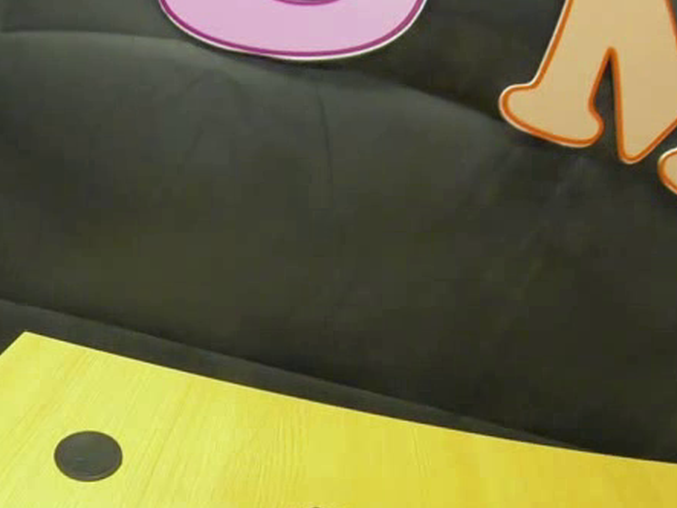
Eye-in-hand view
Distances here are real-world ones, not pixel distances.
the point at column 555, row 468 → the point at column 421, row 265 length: 10.6 in
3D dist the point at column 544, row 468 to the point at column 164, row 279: 17.1 in
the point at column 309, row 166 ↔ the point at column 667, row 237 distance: 14.7 in
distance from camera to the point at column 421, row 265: 17.8 in
